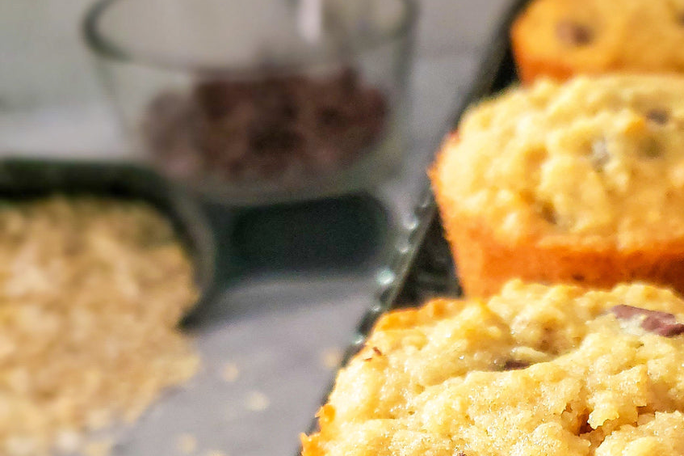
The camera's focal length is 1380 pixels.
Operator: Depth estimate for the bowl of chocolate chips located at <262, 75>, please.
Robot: Roughly 35.5 cm.
